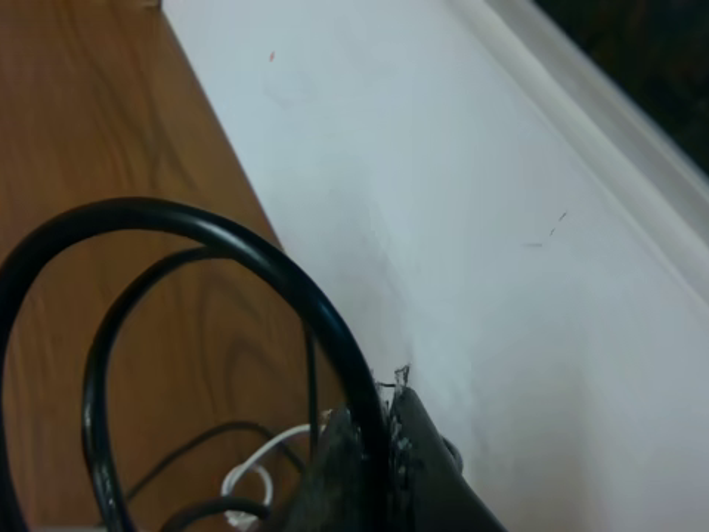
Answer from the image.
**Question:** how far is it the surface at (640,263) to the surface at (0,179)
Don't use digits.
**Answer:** Six hundred two millimetres

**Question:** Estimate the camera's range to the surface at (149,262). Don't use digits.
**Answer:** Five hundred thirty millimetres

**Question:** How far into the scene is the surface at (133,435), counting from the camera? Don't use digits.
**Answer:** Four hundred twenty-nine millimetres

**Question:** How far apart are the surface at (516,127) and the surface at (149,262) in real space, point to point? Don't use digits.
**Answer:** Four hundred five millimetres

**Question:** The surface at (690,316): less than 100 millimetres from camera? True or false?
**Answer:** False

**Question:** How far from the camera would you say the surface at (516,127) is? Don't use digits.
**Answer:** Three hundred eleven millimetres

